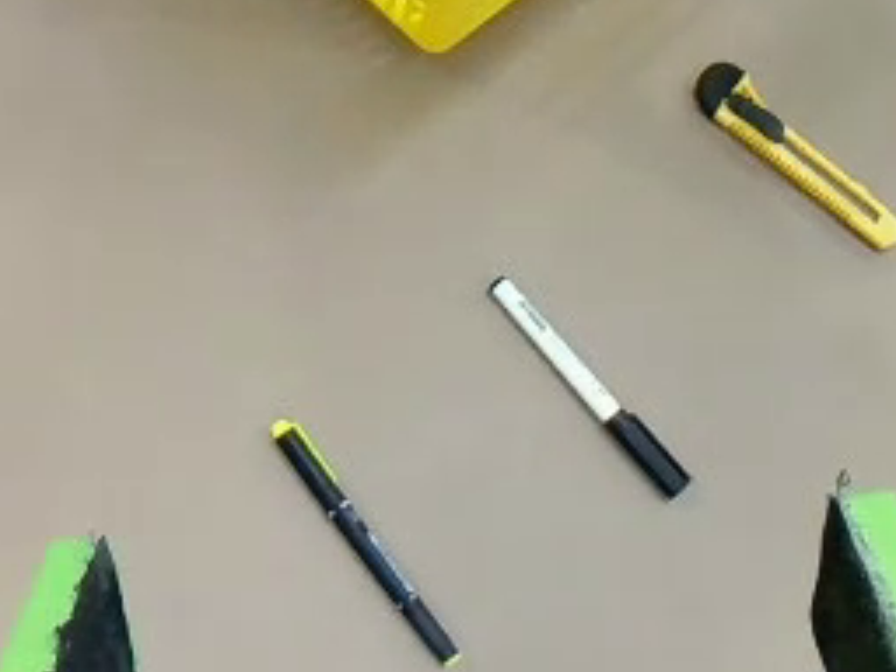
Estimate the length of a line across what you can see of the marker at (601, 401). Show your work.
True span ≈ 13.7 cm
Edge pixels: (494, 282), (681, 490)
Span in pixels = √((681 - 494)² + (490 - 282)²) = 280 px
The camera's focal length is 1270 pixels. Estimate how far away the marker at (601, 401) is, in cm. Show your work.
Depth = focal length · true span / span in pixels = 1270 · 13.7 / 280 = 62.1 cm
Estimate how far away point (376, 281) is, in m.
0.613
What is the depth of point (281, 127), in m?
0.641
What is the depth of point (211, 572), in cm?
53.6
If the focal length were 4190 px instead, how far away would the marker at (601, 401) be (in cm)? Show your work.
Depth = focal length · true span / span in pixels = 4190 · 13.7 / 280 = 205.0 cm
